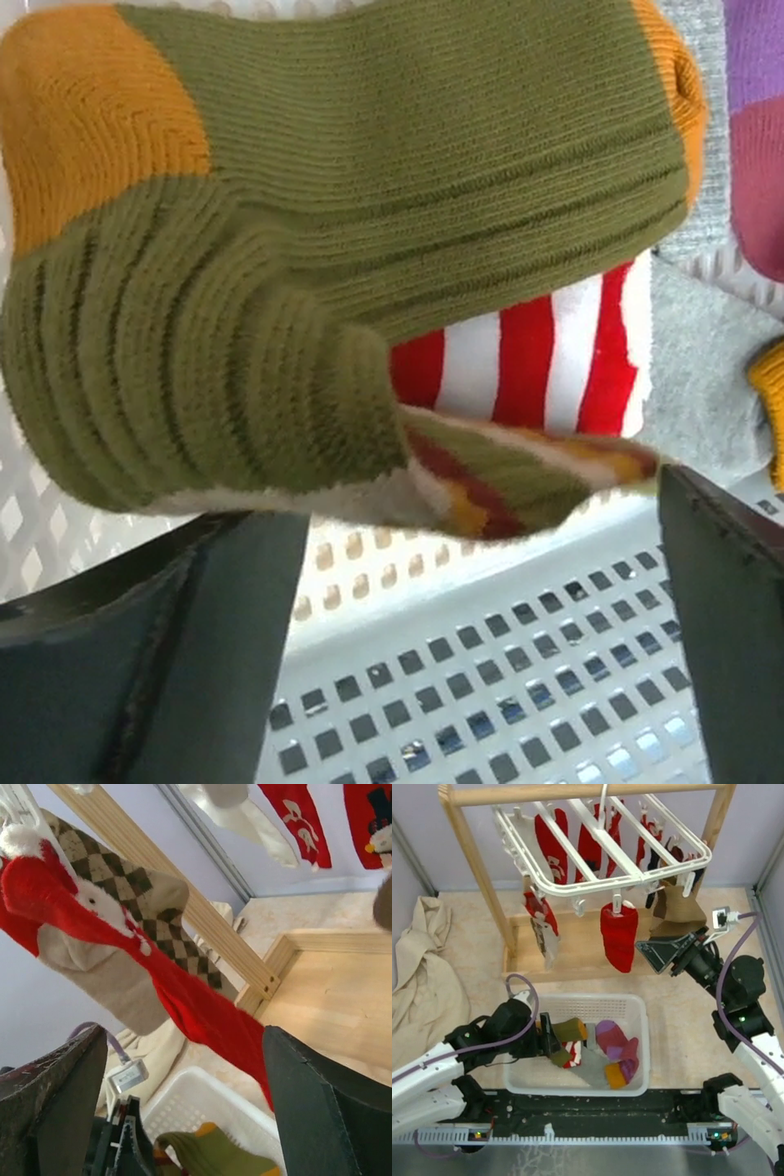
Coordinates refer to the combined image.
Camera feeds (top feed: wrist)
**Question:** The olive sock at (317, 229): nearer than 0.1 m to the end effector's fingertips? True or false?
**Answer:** True.

